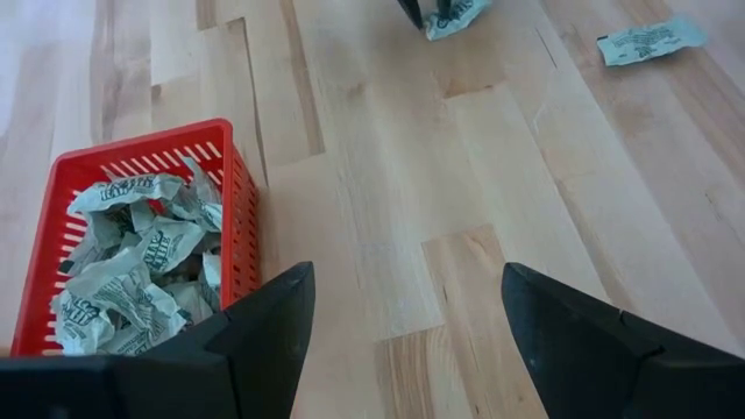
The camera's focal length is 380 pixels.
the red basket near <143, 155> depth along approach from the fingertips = 12cm
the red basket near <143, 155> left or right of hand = left
